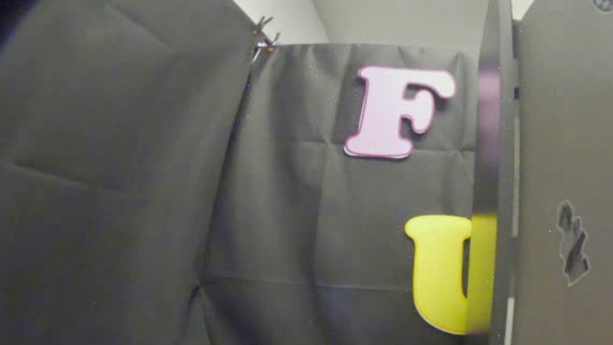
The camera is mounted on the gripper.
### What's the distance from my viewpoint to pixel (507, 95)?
The depth of pixel (507, 95) is 318 millimeters.

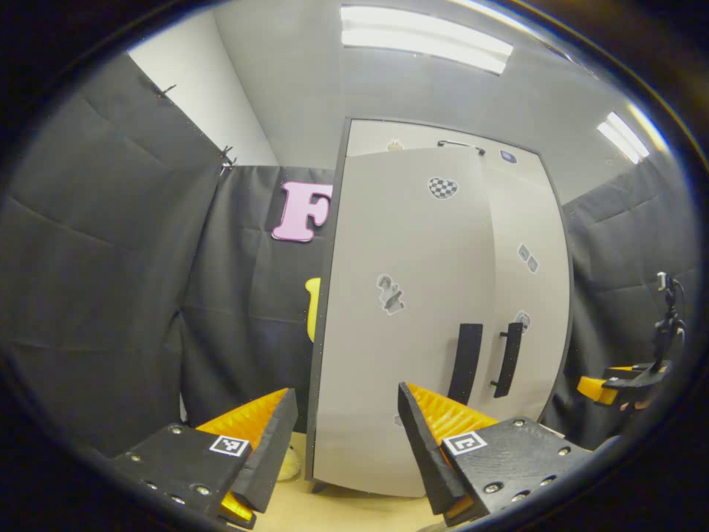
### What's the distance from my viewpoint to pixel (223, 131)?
The depth of pixel (223, 131) is 1364 millimeters.

